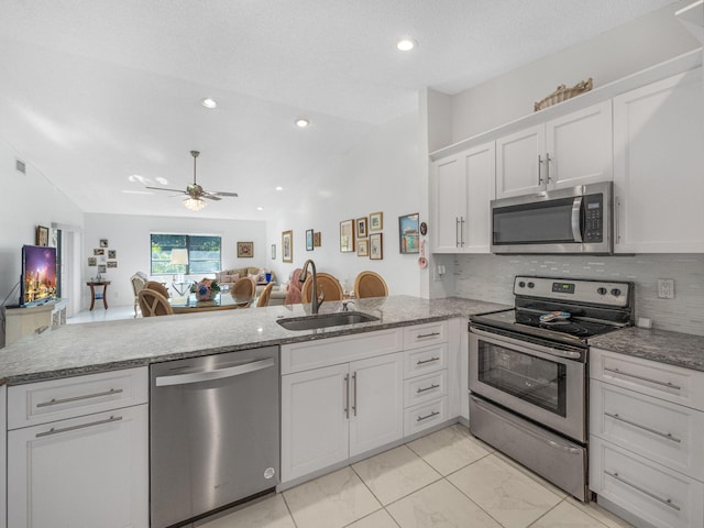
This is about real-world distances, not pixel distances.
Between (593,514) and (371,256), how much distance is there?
11.7 feet

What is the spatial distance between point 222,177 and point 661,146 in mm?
6118

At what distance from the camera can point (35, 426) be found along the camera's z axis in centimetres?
124

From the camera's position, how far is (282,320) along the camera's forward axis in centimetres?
219

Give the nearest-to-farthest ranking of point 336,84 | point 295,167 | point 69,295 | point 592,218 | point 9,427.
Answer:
point 9,427
point 592,218
point 336,84
point 295,167
point 69,295

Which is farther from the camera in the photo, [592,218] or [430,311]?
[430,311]

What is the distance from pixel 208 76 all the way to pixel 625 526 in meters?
4.21

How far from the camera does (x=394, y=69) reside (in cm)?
277

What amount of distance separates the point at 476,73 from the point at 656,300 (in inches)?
84.3

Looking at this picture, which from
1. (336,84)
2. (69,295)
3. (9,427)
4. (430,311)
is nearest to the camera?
(9,427)

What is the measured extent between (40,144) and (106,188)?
197 centimetres

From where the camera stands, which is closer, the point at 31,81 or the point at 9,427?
the point at 9,427

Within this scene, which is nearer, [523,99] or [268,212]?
[523,99]

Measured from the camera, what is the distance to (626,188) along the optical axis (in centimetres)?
178

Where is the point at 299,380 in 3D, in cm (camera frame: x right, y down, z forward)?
(-28, 63, 177)

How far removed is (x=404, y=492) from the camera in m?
1.80

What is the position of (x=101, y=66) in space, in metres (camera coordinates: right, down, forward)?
(-2.28, -1.80, 2.98)

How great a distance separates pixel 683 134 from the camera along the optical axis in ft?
5.19

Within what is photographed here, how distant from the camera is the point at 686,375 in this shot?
1377 mm

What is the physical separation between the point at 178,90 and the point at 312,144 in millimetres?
2108

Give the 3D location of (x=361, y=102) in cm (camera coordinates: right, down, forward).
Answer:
(10, -175, 354)

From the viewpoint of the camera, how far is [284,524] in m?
1.59

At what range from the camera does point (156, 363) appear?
143 cm
